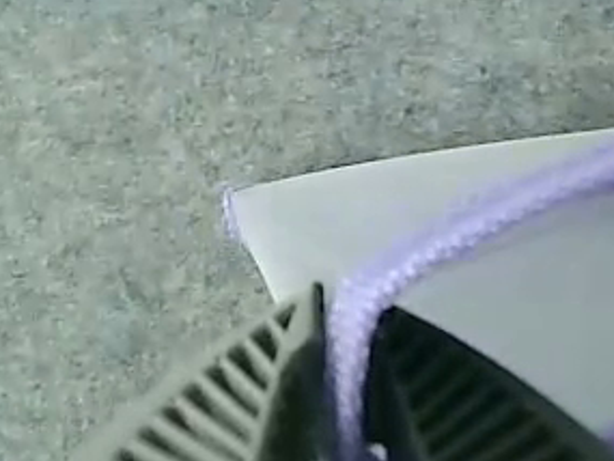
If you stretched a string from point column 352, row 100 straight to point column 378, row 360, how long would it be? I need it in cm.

Looks like 22.8 cm.

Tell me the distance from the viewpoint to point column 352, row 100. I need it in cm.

33.6 cm, roughly.

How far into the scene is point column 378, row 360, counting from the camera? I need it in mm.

117 mm from the camera.

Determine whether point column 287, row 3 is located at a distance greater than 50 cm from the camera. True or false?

false

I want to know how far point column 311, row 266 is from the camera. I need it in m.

Looks like 0.299 m.

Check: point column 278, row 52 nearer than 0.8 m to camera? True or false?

true

